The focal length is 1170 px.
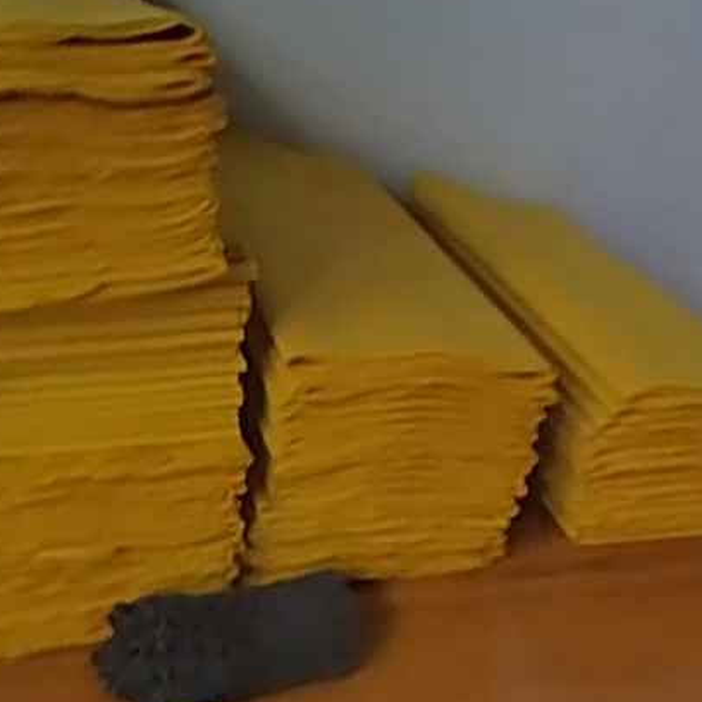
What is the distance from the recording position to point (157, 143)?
1.405 feet

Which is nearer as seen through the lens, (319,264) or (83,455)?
(83,455)

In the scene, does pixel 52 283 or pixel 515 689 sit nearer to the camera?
pixel 52 283

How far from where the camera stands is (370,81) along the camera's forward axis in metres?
0.67

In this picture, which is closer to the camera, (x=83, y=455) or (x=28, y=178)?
(x=28, y=178)

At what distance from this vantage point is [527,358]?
1.864 ft

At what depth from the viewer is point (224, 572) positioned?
0.53 metres

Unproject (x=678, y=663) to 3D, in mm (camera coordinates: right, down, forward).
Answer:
(152, 145, 542)

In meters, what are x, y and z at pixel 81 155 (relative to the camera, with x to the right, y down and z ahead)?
(-0.097, -0.071, 0.426)

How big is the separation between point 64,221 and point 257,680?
8.00 inches

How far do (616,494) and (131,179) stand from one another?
309mm

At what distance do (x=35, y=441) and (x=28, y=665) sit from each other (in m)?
0.10

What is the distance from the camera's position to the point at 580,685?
0.52m

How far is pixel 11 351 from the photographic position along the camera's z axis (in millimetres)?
476

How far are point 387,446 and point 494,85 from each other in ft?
0.70

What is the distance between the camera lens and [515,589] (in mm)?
577

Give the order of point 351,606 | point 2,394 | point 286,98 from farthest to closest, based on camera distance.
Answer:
point 286,98 > point 351,606 > point 2,394

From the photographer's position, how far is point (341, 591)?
0.54 metres

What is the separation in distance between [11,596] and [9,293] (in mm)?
146

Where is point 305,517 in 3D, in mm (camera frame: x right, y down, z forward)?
(-21, 77, 544)

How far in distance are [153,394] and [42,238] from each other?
0.314ft

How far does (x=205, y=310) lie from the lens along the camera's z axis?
0.49 metres

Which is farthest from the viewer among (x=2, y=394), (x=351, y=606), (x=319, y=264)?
(x=319, y=264)
